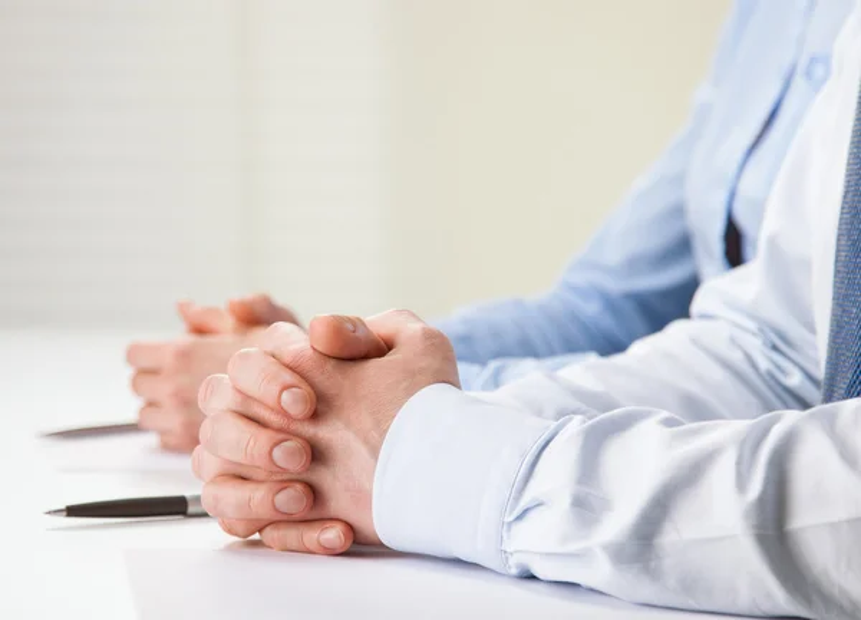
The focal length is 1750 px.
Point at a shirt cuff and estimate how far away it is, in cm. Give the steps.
Location: (451, 474)
Endpoints: (418, 551), (482, 401)
Size in pixels = sqrt((482 - 418)**2 + (551 - 401)**2) = 163 px
True size ~ 6.8 cm
Distance from the camera = focal length * true size / size in pixels = 1750 * 6.8 / 163 = 73.0 cm
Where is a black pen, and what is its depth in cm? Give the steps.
Location: (137, 508)
Endpoints: (45, 513), (201, 505)
Size in pixels = sqrt((201 - 45)**2 + (513 - 505)**2) = 156 px
True size ~ 7.2 cm
Distance from the camera = focal length * true size / size in pixels = 1750 * 7.2 / 156 = 80.8 cm
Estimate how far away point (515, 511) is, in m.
0.71
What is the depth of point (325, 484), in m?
0.75
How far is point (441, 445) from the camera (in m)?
0.73
